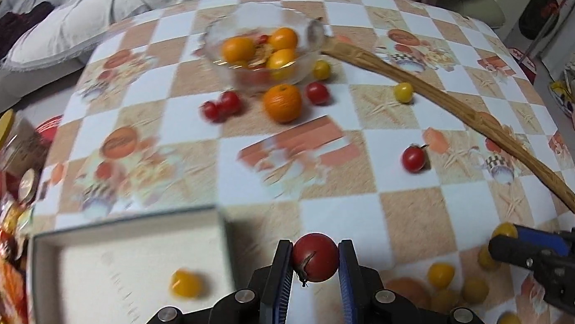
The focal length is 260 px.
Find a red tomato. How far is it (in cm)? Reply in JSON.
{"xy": [314, 251], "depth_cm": 11.1}
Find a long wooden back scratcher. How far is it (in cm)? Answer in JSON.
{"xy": [346, 52], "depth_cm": 27.7}
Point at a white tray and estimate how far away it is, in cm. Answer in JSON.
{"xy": [128, 254], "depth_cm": 16.1}
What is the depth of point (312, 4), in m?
0.324
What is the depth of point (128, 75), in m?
0.247
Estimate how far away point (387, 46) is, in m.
0.305
